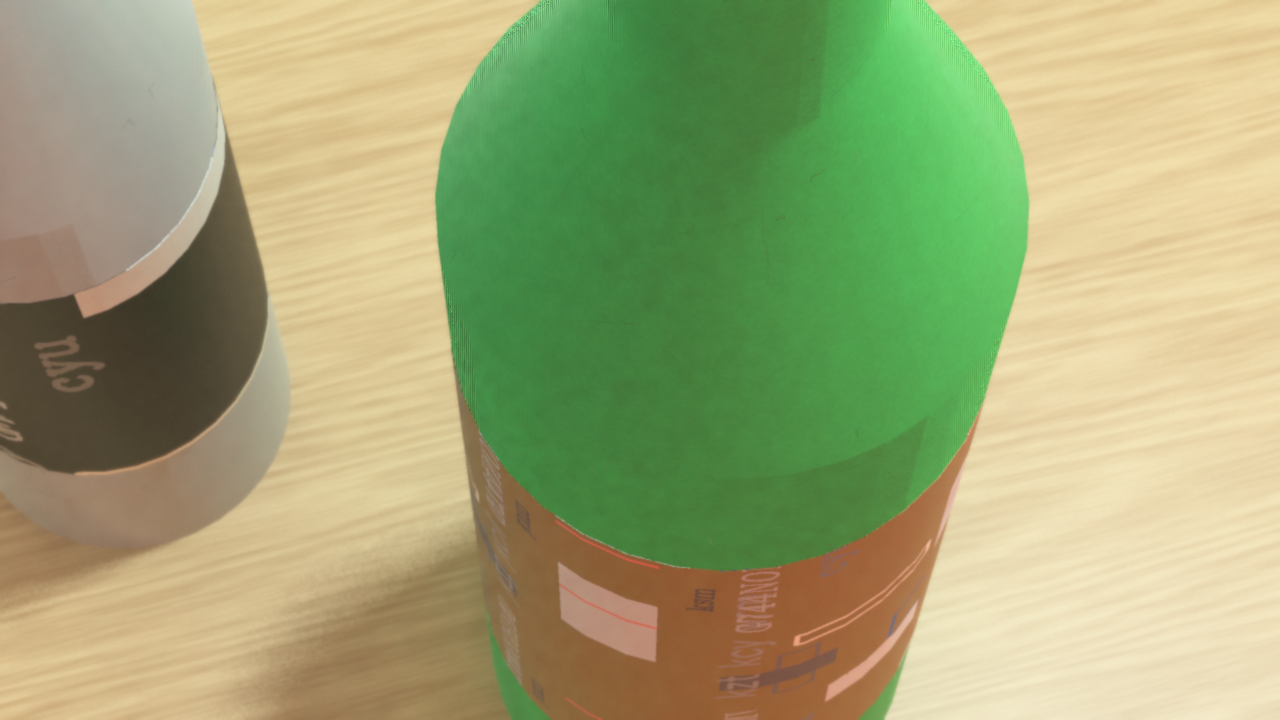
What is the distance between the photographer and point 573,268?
36.1cm

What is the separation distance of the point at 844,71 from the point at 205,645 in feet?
0.866

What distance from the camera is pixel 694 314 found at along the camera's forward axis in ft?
1.169

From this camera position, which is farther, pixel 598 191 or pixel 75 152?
pixel 75 152

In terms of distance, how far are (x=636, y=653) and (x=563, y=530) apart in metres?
0.042

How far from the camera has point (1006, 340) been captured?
1.916ft

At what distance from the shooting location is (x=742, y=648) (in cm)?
44.2

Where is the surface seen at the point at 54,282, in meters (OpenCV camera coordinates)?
(-0.088, -0.012, 0.456)

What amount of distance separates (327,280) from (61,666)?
90mm

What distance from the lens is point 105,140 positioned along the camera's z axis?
1.427 feet

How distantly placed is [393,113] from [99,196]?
166 mm

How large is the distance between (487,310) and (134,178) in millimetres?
87

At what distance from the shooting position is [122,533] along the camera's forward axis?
0.559m

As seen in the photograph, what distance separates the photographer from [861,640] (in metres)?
0.463

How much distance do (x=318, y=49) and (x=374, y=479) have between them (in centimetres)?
9.2

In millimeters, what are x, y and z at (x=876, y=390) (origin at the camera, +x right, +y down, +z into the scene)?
(29, 4, 370)

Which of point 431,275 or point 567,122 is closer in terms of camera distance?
point 567,122

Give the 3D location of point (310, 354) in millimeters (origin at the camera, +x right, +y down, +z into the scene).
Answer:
(-63, -1, 582)

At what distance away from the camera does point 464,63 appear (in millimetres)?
606

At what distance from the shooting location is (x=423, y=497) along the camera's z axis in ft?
1.874

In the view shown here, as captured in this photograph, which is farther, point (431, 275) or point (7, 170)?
point (431, 275)

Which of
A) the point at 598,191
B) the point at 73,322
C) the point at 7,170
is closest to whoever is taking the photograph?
the point at 598,191

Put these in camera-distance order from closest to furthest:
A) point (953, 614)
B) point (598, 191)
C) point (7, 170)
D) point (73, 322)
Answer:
point (598, 191) → point (7, 170) → point (73, 322) → point (953, 614)
